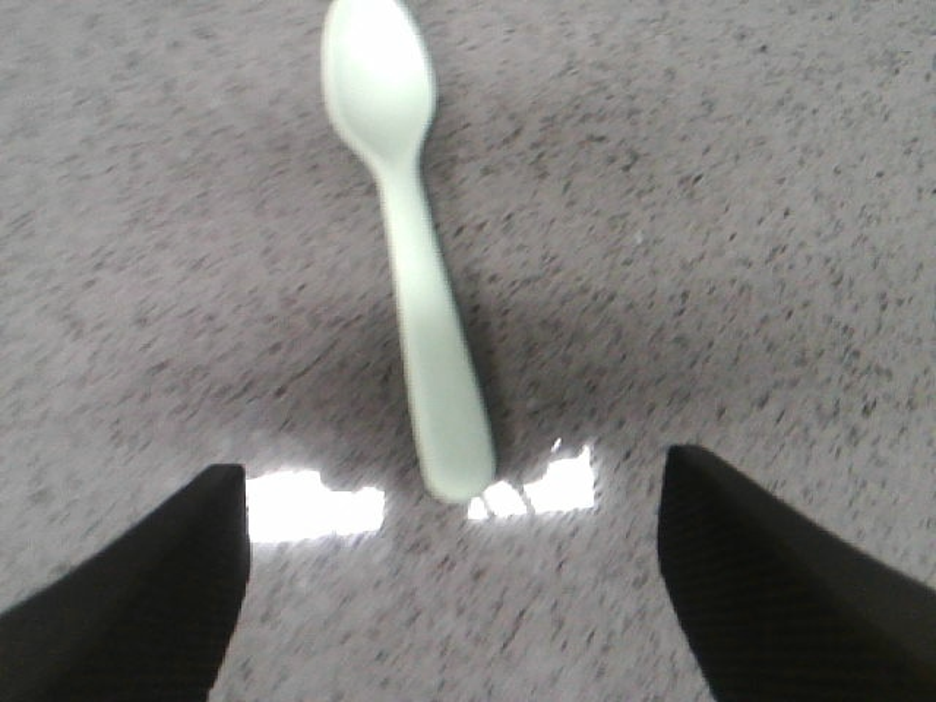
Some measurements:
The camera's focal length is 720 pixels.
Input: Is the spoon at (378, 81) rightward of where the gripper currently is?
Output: no
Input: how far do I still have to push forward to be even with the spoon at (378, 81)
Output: 13 centimeters
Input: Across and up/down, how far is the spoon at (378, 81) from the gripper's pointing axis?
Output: left 2 centimeters, up 6 centimeters
